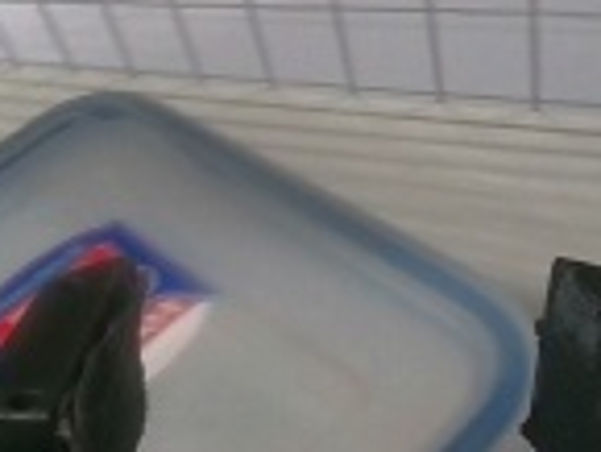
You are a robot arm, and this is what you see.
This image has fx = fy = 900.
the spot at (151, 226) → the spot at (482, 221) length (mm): 80
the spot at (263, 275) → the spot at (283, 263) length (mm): 4
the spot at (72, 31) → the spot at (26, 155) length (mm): 145
